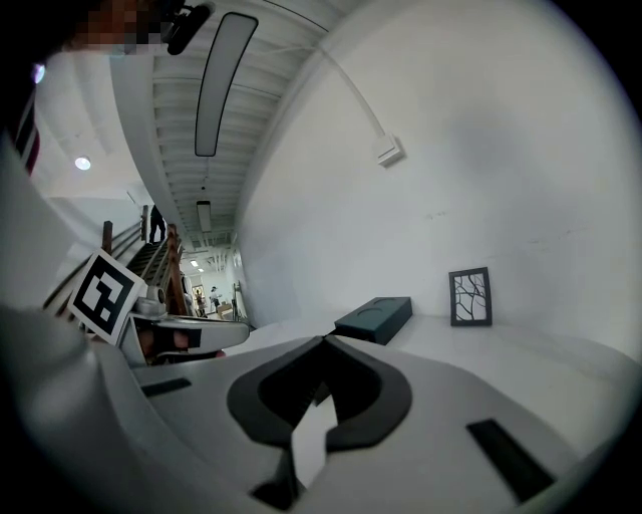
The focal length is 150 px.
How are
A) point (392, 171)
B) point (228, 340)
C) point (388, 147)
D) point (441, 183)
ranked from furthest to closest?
1. point (392, 171)
2. point (388, 147)
3. point (441, 183)
4. point (228, 340)

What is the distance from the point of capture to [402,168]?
16.67 inches

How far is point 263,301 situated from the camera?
1.949m

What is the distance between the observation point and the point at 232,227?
3.186 m

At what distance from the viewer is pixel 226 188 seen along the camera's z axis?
2049 mm

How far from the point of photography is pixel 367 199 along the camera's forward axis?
21.64 inches

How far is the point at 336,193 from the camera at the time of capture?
0.667m

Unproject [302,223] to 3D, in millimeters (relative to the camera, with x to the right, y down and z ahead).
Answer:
(-131, -224, 917)

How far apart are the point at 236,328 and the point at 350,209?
0.597 meters

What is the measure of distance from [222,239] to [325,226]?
4132 mm

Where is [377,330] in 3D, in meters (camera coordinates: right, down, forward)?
(0.133, 0.176, 0.344)

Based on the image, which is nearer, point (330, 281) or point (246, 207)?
point (330, 281)

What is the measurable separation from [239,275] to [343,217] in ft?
10.691

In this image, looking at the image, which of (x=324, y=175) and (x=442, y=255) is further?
(x=324, y=175)

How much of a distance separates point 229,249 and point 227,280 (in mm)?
1023

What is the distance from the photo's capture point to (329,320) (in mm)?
690

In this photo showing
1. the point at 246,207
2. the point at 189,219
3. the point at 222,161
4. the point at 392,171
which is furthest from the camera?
the point at 189,219

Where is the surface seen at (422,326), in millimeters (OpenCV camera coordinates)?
(295, 200, 383)

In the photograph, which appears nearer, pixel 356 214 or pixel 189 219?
pixel 356 214

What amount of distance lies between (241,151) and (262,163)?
476mm

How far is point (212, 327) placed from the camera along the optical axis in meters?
0.123

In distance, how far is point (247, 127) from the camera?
1.172m

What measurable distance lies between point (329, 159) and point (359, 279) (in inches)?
23.22
